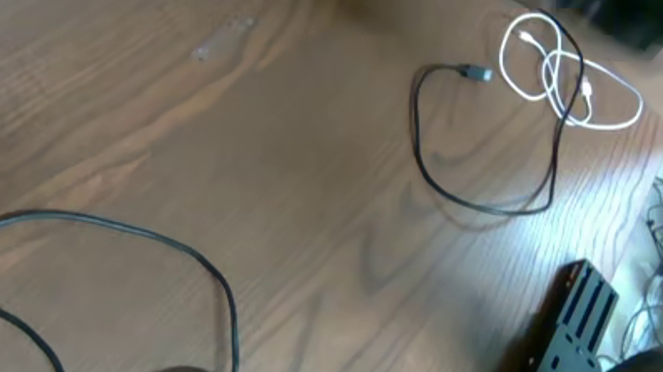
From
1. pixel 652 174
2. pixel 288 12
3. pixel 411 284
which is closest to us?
pixel 411 284

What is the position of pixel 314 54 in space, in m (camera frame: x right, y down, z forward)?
(-0.019, -0.132, 0.562)

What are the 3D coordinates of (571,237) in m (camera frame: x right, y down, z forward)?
(0.276, 0.062, 0.664)

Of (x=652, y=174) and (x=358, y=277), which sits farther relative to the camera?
(x=652, y=174)

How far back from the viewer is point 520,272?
1.966ft

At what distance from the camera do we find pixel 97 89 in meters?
0.426

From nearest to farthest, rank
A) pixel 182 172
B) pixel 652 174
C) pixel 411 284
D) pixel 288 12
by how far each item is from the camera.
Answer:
pixel 182 172 < pixel 411 284 < pixel 288 12 < pixel 652 174

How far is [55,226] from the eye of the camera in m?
0.371

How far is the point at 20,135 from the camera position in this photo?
0.381 m

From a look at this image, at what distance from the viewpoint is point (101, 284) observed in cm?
37.2

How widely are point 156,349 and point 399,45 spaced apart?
1.399ft

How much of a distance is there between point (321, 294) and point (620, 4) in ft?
0.981

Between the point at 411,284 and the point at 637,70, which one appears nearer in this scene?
the point at 411,284

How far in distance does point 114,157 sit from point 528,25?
594 millimetres

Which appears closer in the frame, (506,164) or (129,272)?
(129,272)

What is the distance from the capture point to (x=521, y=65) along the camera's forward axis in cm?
73.6

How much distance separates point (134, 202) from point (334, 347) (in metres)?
0.204

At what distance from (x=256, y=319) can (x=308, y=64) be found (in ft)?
0.863

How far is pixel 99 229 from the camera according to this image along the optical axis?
0.386 meters

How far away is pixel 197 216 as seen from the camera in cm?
43.1

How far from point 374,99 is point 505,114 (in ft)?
0.621

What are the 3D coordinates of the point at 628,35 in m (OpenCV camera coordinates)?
(0.194, -0.098, 0.392)

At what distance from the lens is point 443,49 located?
2.194ft
